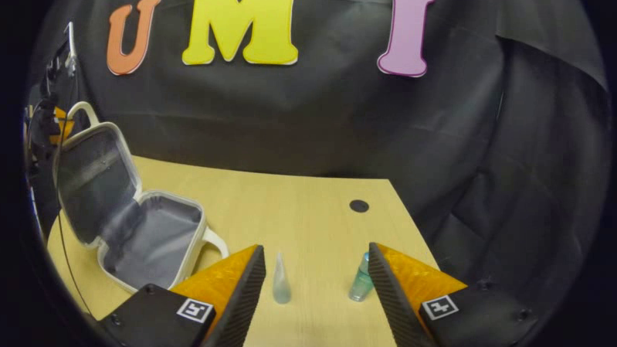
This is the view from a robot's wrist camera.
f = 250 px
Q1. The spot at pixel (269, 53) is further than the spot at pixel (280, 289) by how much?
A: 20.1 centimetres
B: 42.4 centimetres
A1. A

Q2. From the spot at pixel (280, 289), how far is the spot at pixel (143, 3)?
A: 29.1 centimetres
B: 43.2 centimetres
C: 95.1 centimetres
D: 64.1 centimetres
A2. C

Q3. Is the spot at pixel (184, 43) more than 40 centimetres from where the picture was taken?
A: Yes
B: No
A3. A

